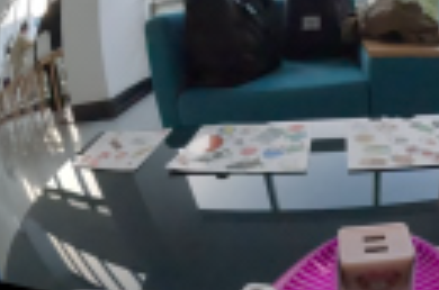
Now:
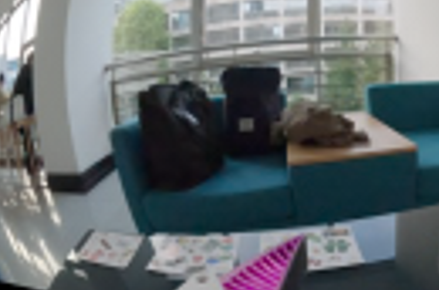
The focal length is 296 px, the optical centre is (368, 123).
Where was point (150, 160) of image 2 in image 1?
[192, 51]
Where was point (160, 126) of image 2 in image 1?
[210, 8]
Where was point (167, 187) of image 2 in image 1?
[210, 84]
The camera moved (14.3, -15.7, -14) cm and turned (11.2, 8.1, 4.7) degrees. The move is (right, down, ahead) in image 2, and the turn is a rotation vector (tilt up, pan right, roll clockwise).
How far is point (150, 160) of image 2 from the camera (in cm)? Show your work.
In image 1: (192, 51)
Lens distortion: too large to triangulate
Estimated depth ≈ 84.2 cm
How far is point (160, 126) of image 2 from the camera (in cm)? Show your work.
In image 1: (210, 8)
Lens distortion: too large to triangulate
Estimated depth ≈ 82.4 cm
